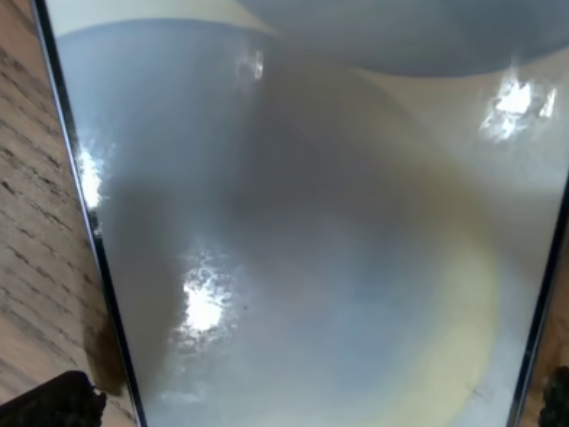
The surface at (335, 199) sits 7 cm from the camera.
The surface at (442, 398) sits 9 cm from the camera.
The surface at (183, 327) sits 8 cm from the camera.
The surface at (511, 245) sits 7 cm from the camera.
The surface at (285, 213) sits 7 cm from the camera.
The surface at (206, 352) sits 9 cm from the camera.
